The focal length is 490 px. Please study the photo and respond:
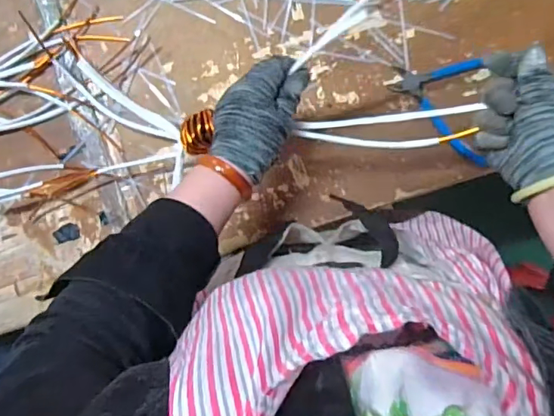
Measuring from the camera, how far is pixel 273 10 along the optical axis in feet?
1.974

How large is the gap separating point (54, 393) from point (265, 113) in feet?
0.913

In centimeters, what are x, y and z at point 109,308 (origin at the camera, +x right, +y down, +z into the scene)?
(-12.3, 7.3, 35.5)

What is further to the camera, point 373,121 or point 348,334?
point 373,121

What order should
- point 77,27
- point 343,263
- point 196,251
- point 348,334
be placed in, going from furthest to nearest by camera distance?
point 77,27 → point 343,263 → point 196,251 → point 348,334

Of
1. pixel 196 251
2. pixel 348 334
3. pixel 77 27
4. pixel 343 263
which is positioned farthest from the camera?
pixel 77 27

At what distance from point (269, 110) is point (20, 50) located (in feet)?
1.225

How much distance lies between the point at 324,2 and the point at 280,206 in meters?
0.260

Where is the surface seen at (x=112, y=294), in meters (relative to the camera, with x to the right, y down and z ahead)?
(-0.124, 0.064, 0.359)

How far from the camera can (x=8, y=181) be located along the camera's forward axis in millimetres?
615

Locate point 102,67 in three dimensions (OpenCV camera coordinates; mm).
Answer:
(-229, -184, 602)

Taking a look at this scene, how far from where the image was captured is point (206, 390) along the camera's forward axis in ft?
0.772

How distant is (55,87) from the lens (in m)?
0.598

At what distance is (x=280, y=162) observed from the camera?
62.1 cm

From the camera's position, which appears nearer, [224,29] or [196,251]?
[196,251]

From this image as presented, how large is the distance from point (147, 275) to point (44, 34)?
0.411 meters

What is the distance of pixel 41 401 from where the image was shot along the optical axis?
29.9cm

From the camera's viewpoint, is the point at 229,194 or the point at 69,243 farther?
the point at 69,243

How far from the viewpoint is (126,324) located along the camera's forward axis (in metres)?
0.355

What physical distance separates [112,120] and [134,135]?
35mm

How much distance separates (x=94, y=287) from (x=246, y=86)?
22.0 centimetres

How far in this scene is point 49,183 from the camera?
0.605 meters

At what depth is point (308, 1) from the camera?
1.981ft
